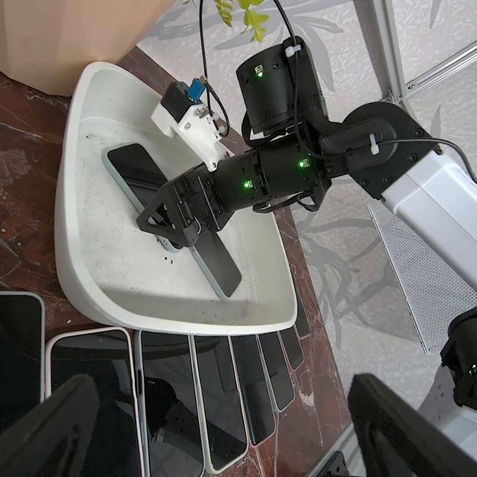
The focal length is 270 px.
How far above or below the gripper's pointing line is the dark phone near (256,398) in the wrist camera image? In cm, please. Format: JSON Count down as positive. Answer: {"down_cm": 28.2}
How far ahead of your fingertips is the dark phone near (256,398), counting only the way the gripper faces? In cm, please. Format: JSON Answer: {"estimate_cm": 18.5}
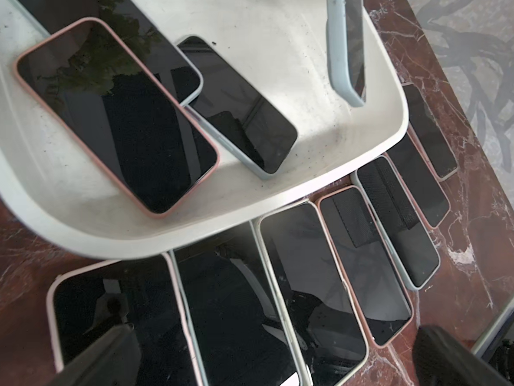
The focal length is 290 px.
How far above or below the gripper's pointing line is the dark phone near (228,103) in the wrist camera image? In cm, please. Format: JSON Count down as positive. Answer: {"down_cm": -1.8}
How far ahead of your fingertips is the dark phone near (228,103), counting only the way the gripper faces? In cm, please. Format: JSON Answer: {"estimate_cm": 22.2}
